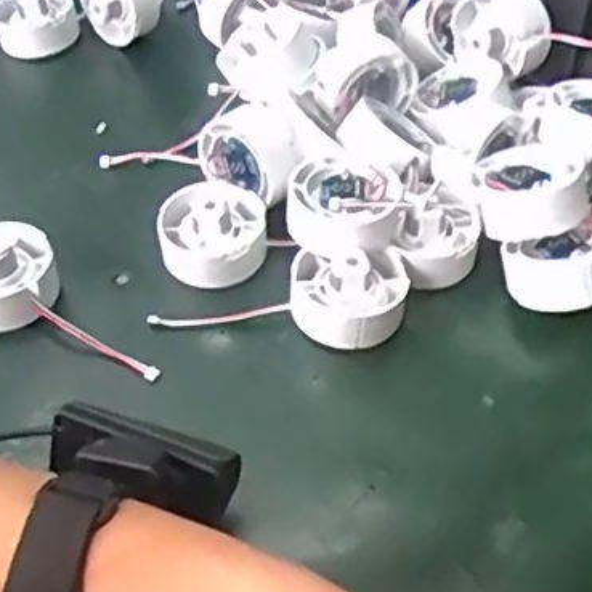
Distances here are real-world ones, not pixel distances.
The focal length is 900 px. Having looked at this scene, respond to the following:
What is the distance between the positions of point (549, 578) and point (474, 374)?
0.327 feet

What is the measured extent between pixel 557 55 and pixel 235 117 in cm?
19.8

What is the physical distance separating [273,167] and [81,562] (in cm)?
23.1

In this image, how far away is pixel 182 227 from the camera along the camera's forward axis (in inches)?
17.97

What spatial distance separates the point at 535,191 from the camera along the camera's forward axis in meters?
0.426

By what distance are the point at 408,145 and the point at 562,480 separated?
0.615ft

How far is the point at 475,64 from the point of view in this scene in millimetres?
522

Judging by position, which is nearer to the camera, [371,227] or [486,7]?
[371,227]

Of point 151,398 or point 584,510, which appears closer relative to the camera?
point 584,510

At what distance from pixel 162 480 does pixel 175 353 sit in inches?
4.44

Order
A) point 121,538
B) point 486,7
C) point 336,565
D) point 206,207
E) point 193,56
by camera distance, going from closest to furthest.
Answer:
point 121,538, point 336,565, point 206,207, point 486,7, point 193,56

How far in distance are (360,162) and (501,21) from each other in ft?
0.435

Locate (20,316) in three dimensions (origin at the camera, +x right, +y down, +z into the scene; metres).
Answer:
(-0.132, 0.010, 0.425)

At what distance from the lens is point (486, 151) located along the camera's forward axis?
1.518 ft

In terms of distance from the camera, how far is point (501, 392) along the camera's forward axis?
0.416 meters

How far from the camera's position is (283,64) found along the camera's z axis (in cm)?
50.6

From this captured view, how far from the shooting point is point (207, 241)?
1.489ft

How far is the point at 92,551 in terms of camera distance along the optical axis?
28.4cm

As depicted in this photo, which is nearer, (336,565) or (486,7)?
(336,565)

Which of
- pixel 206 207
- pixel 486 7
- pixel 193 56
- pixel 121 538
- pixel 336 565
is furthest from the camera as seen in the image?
pixel 193 56

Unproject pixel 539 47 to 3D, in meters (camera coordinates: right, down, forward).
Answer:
(0.137, -0.140, 0.513)

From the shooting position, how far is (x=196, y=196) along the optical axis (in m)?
0.461

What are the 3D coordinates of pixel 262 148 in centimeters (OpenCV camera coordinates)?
(-1.7, -7.5, 45.3)
